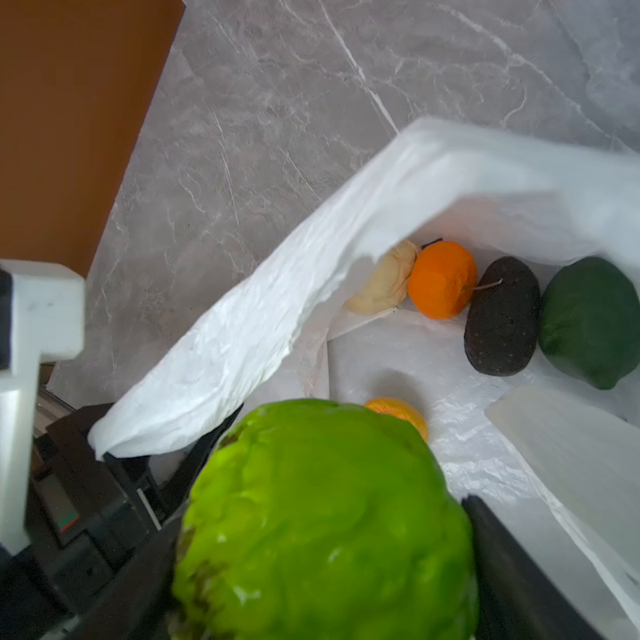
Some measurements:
Listing them right to left as the camera sees them, which should I name first, the dark green fruit at pixel x=591, y=321 or the orange at pixel x=442, y=279? the dark green fruit
In a horizontally flipped copy of this image, which side of the dark green fruit at pixel x=591, y=321 would the orange at pixel x=442, y=279 be on, left or right? right
Which side, right or left, should the arm veer to deliberately nudge the black avocado? right
